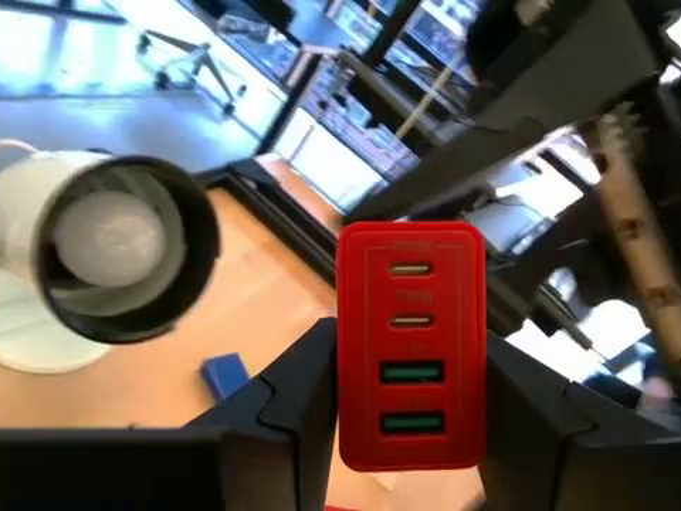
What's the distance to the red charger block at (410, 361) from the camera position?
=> 0.084 m
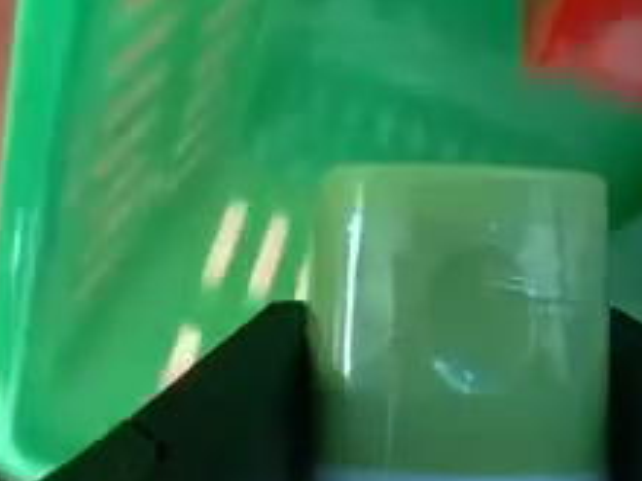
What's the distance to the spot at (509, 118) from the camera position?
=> 0.138 m
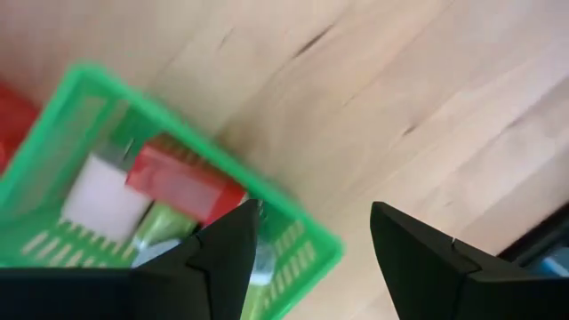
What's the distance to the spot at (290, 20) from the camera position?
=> 0.170 m
